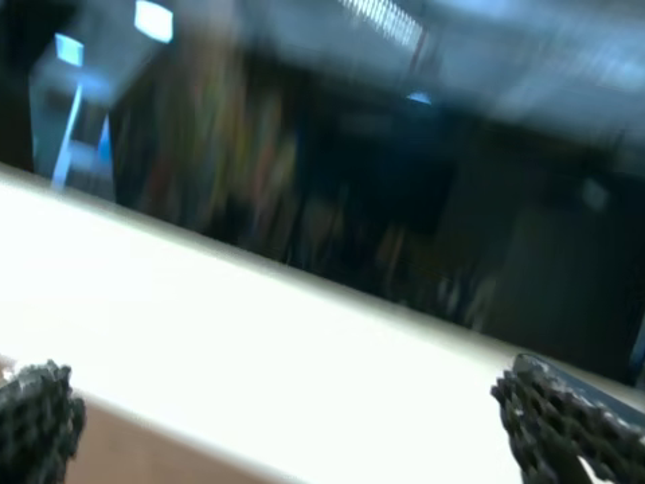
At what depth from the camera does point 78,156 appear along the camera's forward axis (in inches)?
36.96

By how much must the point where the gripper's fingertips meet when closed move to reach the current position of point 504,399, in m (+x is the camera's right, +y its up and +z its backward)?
(0.044, 0.005, 0.009)

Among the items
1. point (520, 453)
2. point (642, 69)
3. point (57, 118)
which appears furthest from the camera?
point (57, 118)

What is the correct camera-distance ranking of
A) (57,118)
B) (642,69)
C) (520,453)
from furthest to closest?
(57,118), (642,69), (520,453)

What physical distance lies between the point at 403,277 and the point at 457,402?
247 mm

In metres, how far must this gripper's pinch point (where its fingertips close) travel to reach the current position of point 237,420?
0.844

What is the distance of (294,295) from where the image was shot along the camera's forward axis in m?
0.847

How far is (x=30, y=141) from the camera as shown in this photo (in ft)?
3.109

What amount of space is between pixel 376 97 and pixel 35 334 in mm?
879

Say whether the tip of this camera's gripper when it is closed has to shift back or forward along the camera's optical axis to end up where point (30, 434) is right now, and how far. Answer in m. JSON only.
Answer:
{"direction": "back", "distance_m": 0.023}

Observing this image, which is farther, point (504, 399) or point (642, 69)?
point (642, 69)

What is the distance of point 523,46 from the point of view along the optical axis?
0.860m

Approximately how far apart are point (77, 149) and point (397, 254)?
744mm

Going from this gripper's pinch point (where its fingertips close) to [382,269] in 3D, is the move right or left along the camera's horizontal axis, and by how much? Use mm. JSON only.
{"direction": "right", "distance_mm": 125}

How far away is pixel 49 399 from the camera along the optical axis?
0.077 m

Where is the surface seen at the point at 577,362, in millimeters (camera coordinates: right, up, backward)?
(464, -221, -848)

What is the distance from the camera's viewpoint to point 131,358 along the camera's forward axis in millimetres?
870

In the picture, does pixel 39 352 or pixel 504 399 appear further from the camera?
pixel 39 352

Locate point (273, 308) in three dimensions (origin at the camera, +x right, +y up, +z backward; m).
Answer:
(-0.097, -0.130, -0.850)

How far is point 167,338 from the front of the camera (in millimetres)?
864

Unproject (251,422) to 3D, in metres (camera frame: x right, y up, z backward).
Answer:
(-0.141, -0.359, -0.856)

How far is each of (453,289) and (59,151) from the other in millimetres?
906

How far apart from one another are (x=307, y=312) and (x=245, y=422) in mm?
256

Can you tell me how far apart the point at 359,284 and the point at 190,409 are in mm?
426

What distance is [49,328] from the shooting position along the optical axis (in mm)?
881

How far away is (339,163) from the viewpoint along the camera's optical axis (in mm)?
890

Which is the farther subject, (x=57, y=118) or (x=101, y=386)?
(x=57, y=118)
